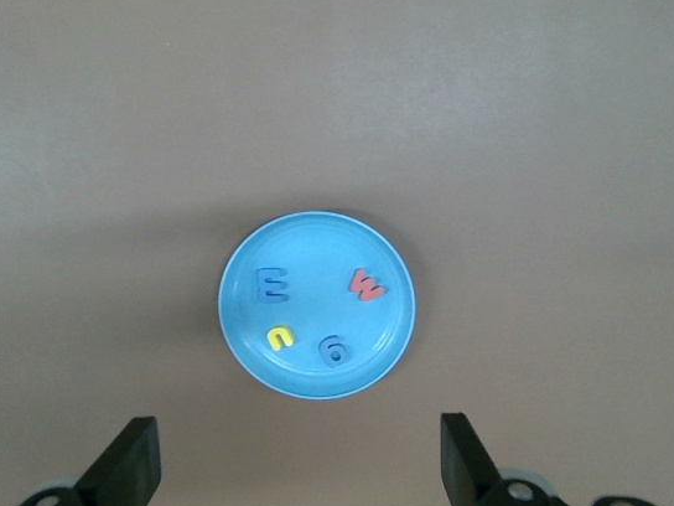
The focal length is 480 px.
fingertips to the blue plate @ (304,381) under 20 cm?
No
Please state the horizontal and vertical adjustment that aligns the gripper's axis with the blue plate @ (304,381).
Left: 1.6 cm, then down: 12.3 cm
